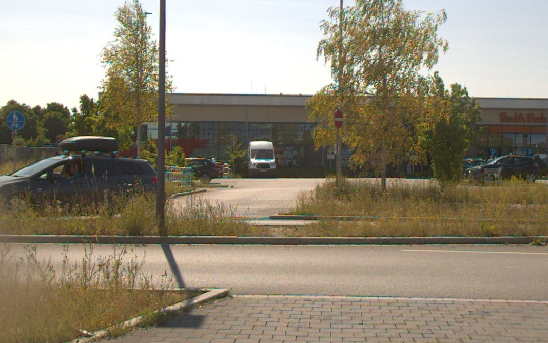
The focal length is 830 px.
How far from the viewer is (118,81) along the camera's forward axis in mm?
30013

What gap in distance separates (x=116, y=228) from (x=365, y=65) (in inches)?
623

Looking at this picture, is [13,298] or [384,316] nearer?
[13,298]

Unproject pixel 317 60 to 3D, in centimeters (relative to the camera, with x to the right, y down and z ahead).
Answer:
(152, -372, 2910)

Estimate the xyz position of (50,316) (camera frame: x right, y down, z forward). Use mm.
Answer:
(-1900, 1168, 7123)

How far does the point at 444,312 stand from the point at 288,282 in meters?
2.49

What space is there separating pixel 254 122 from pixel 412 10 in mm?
45042

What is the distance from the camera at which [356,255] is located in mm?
12369

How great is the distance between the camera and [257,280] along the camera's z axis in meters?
10.3

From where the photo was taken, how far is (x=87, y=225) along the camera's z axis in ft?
48.2

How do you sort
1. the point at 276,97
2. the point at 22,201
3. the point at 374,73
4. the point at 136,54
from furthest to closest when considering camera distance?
the point at 276,97 > the point at 136,54 > the point at 374,73 > the point at 22,201

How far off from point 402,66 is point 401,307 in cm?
2249

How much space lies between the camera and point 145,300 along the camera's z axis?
8208mm

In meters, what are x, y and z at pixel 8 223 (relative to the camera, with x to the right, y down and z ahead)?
(-4.64, 0.87, 14.65)

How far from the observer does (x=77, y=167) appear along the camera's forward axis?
19.7m

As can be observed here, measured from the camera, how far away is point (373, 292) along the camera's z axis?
9.54 metres

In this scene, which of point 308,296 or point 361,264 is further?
point 361,264

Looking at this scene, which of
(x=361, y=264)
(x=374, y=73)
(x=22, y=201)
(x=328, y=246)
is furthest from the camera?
(x=374, y=73)

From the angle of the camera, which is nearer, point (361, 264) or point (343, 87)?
point (361, 264)

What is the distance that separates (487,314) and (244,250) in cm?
531

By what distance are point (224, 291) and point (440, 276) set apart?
308 centimetres

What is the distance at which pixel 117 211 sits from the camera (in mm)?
14413

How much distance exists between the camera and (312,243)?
45.0 ft
